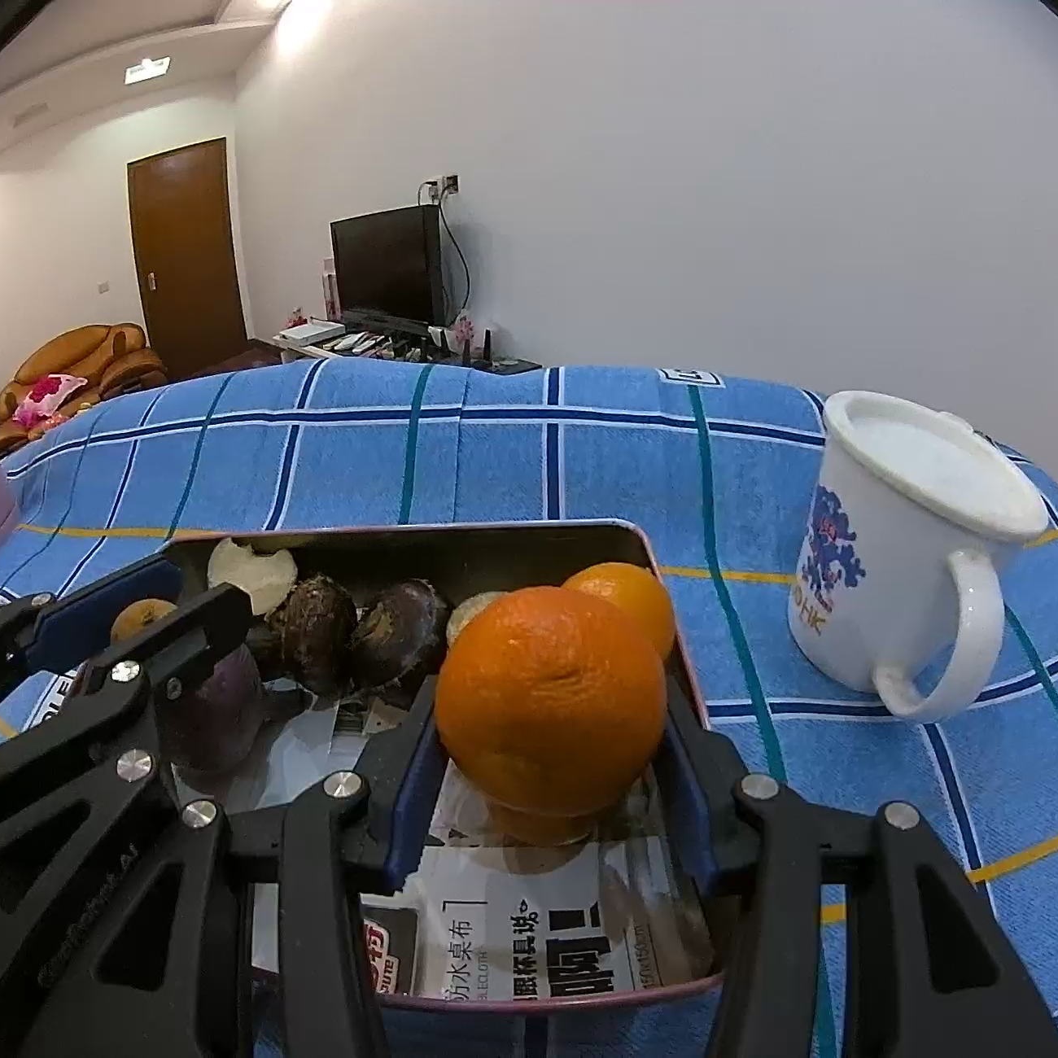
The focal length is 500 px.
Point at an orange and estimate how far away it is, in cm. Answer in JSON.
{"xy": [550, 692], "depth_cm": 8.3}
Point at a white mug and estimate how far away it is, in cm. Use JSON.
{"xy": [916, 519], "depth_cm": 12.1}
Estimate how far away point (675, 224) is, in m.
0.97
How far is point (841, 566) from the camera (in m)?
0.15
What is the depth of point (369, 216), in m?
1.50
